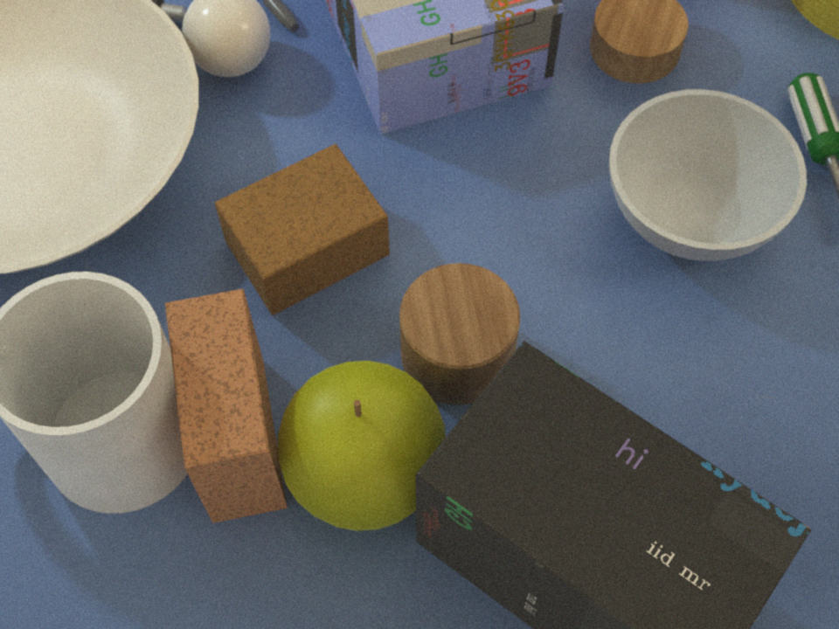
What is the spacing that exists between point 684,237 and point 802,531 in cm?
18.0

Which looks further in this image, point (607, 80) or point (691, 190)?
point (607, 80)

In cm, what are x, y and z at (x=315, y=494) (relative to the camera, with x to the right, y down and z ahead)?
(-3.9, 6.7, 43.1)

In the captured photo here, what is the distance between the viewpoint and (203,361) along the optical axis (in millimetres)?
435

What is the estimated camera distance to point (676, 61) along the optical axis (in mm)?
581

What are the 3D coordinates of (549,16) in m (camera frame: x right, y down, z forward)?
(0.060, -0.137, 0.531)

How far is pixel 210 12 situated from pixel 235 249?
0.391 feet

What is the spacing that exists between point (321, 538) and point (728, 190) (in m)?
0.25

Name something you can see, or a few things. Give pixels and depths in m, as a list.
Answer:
- cylinder (638,38): 0.568 m
- box (304,228): 0.499 m

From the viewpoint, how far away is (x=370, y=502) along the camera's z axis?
42.8cm

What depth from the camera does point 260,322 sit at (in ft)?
1.69

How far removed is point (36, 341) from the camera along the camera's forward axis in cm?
45.0

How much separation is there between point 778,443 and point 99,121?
35.0 centimetres

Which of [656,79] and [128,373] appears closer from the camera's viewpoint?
[128,373]

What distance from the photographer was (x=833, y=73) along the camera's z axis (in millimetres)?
583

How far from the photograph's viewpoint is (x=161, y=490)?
471 mm

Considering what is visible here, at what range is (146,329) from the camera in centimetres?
45.1
